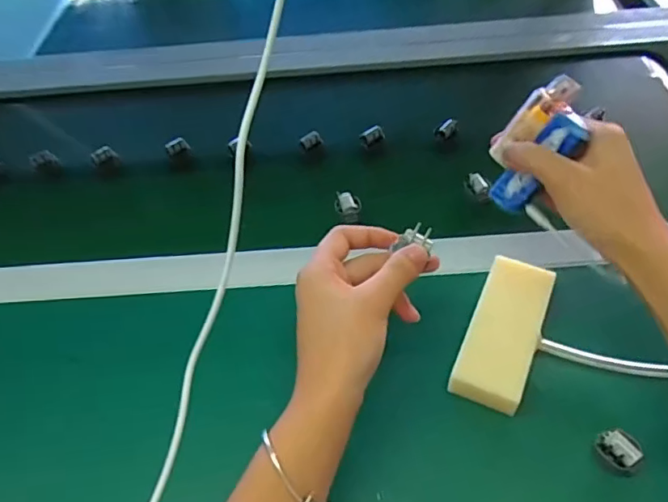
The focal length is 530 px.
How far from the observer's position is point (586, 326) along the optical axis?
399 mm

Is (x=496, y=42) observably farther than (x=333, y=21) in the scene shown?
No

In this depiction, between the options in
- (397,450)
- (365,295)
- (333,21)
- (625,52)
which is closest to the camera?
(365,295)

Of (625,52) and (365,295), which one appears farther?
(625,52)

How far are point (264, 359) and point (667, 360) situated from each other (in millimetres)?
310

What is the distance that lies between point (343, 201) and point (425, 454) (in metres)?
0.251

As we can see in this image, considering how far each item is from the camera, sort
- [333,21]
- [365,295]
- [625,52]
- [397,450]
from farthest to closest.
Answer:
[333,21] → [625,52] → [397,450] → [365,295]

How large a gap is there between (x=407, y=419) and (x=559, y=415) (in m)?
0.109

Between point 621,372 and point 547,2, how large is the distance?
769mm

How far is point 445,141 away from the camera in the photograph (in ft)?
1.944

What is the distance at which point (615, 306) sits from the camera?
385mm

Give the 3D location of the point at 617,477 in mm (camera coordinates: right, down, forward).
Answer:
(191, 152, 360)

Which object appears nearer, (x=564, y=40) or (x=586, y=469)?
(x=586, y=469)

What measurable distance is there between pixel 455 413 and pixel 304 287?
0.152 meters

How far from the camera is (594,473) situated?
365mm

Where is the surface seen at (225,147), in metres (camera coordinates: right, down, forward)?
(-0.123, -0.117, 0.604)

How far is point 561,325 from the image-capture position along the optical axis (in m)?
0.410

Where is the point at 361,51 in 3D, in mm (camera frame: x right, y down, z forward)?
(40, -287, 769)

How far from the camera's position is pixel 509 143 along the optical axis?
38.7cm

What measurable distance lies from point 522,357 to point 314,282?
0.540ft

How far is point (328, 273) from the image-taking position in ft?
1.164

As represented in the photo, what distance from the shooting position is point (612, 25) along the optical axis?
73.1 cm

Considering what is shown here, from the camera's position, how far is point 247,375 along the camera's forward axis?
0.473 m
